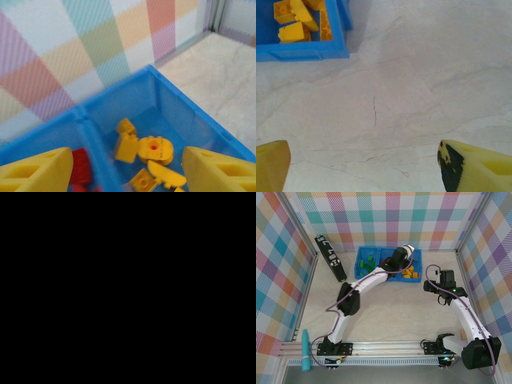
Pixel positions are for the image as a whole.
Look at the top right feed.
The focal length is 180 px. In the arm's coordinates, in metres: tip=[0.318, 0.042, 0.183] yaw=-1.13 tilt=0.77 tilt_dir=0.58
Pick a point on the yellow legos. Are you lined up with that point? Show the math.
Yellow legos: pixel (300, 8)
Spot straight below the gripper: (380, 141)
Error right in the image ≈ -0.115 m
Error up in the image ≈ 0.204 m
Image right, in the arm's axes = (cos(yaw), sin(yaw)) = (cos(-1.13), sin(-1.13)) = (0.427, -0.904)
Image up, in the arm's axes = (-sin(yaw), cos(yaw)) = (0.904, 0.427)
Move = error right · image right + error up · image up = -0.115 · (0.427, -0.904) + 0.204 · (0.904, 0.427) = (0.135, 0.191) m
Goal = tip + move = (0.318, 0.042) + (0.135, 0.191) = (0.453, 0.233) m
Length of the move = √(0.135² + 0.191²) = 0.234 m
Lined up (within 0.02 m)? 0.234 ≥ 0.02, so no
